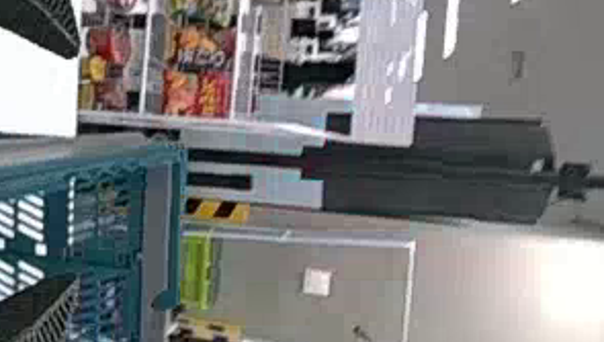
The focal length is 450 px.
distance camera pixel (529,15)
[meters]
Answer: Roughly 3.85 metres.
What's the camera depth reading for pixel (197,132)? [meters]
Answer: Its depth is about 2.29 metres.
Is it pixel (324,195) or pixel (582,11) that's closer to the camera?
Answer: That's pixel (324,195).
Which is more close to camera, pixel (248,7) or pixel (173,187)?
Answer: Looks like pixel (173,187).
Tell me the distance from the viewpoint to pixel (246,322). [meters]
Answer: Maybe 2.29 metres.
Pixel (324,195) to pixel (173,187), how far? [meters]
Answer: Approximately 1.12 metres.
